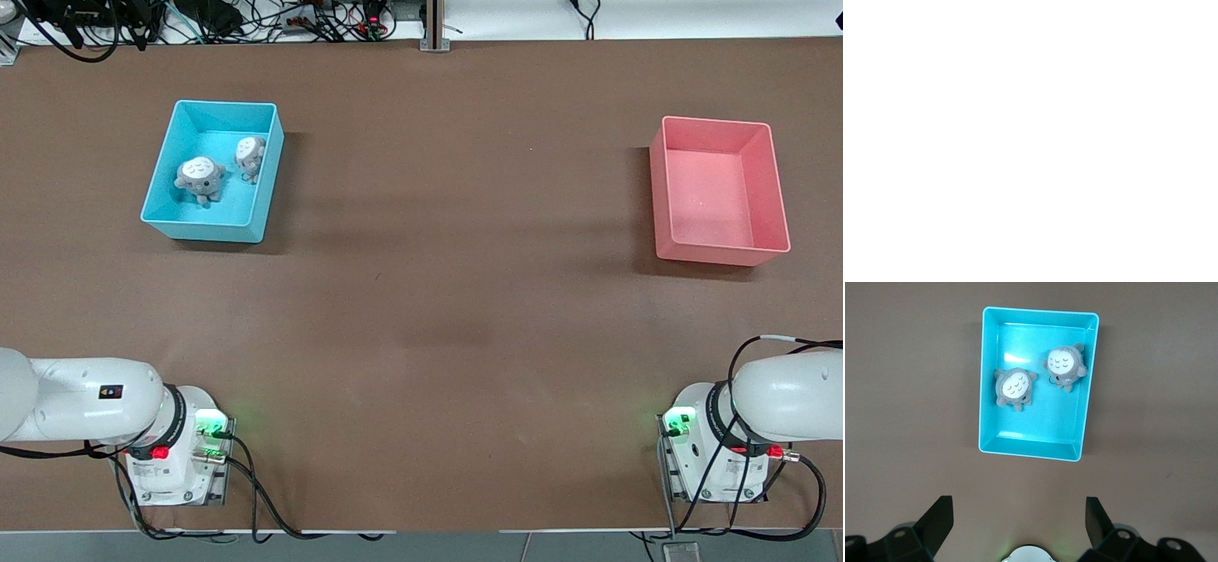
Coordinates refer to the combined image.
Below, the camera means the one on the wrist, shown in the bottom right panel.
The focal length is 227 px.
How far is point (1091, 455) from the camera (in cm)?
62.4
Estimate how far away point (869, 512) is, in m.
0.717
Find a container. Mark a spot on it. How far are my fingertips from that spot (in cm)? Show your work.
Where the fingertips would meet: at (1019, 510), depth ≈ 16.4 cm
Container: at (1037, 422), depth ≈ 61.4 cm
Forward = object depth - fingertip depth = 61.4 - 16.4 = 45.0 cm
Right of the fingertips ≈ 2.2 cm
Down from the fingertips ≈ -6.8 cm
Straight-line distance = √(forward² + right² + down²) = √(45.0² + 2.2² + (-6.8)²) = 45.6 cm
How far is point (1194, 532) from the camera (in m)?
0.652
